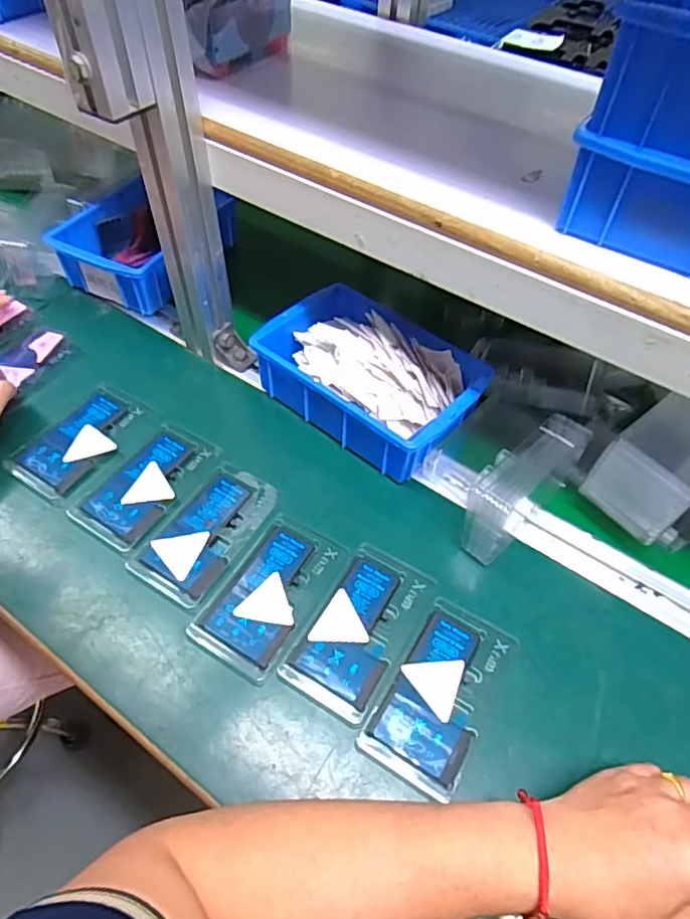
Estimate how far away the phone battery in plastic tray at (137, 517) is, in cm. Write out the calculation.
Edge pixels: (95, 535), (198, 439)
True span ≈ 12.7 cm
Span in the image = √((198 - 95)² + (535 - 439)²) = 141 px
Focal length ≈ 580 px
Depth = focal length × true span / span in the image = 580 × 12.7 / 141 = 52.2 cm
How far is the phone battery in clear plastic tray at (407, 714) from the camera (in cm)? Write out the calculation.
Edge pixels: (478, 621), (400, 778)
True span ≈ 12.7 cm
Span in the image = √((478 - 400)² + (778 - 621)²) = 175 px
Depth = focal length × true span / span in the image = 580 × 12.7 / 175 = 42.1 cm
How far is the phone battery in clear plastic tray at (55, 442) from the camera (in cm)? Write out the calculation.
Edge pixels: (30, 489), (141, 405)
True span ≈ 13.2 cm
Span in the image = √((141 - 30)² + (489 - 405)²) = 139 px
Depth = focal length × true span / span in the image = 580 × 13.2 / 139 = 55.1 cm
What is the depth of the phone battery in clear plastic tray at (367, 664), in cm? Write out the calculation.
Edge pixels: (407, 566), (315, 702)
True span ≈ 12.7 cm
Span in the image = √((407 - 315)² + (702 - 566)²) = 164 px
Depth = focal length × true span / span in the image = 580 × 12.7 / 164 = 44.9 cm
